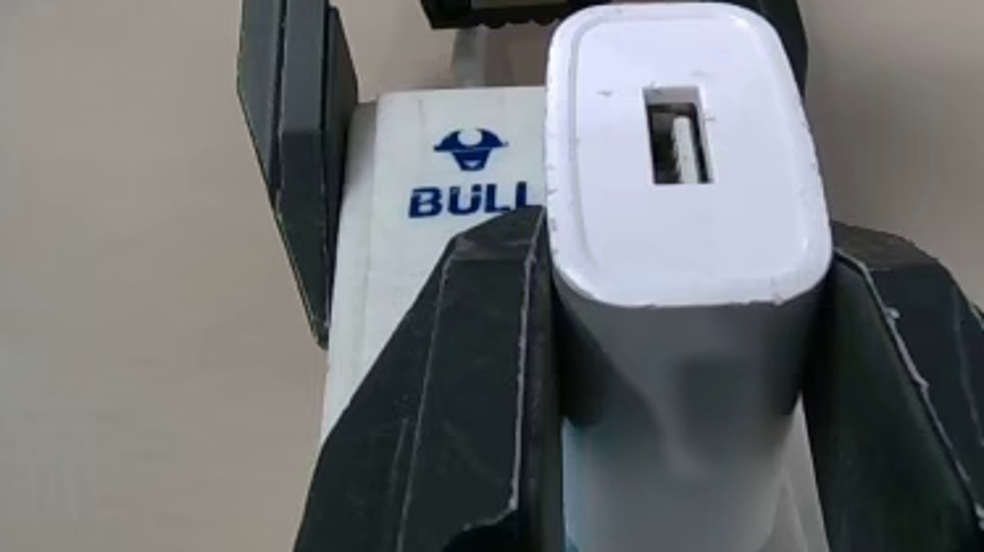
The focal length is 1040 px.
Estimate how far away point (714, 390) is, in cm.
8.8
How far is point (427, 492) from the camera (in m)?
0.061
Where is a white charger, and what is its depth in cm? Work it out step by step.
Position in the image: (688, 214)
Edges: (559, 293), (822, 277)
Size in the image = √((822 - 559)² + (293 - 277)²) = 263 px
True size ≈ 2.1 cm
Distance = focal length × true size / size in the image = 1040 × 2.1 / 263 = 8.3 cm
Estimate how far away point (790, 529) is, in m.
0.110
